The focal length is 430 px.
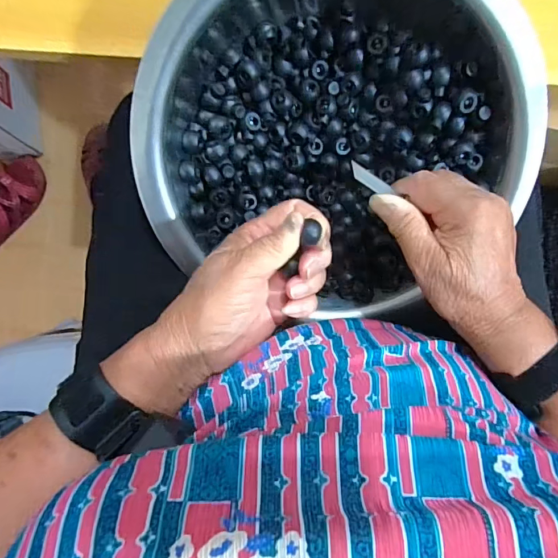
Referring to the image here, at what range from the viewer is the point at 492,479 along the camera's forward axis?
18.2 centimetres

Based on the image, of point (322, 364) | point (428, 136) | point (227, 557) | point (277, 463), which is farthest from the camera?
point (428, 136)

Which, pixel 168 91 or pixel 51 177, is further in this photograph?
pixel 51 177

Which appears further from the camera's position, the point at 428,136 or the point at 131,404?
the point at 428,136

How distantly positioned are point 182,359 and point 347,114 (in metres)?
0.233

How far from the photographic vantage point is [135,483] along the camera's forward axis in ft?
0.602

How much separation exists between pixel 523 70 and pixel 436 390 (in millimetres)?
223

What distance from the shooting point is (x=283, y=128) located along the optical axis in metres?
0.357

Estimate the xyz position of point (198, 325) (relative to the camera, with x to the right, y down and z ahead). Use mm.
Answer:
(-47, 28, 260)

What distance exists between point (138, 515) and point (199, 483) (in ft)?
0.085

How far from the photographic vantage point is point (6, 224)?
0.844 m

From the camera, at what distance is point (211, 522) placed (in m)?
0.161

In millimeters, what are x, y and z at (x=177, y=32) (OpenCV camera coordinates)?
(-64, -158, 284)

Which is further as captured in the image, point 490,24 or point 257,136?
point 257,136

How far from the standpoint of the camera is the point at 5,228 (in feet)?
2.785

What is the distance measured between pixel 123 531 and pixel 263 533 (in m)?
0.054

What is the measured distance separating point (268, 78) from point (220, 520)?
12.34 inches

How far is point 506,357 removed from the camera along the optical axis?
0.270 m

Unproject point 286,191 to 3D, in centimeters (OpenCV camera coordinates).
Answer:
(0.8, -7.6, 37.6)

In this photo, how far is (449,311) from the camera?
28.4 centimetres

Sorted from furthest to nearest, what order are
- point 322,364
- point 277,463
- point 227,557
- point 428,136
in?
point 428,136 > point 322,364 > point 277,463 > point 227,557

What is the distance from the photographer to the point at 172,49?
29.0cm

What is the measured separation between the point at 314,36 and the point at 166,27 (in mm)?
117
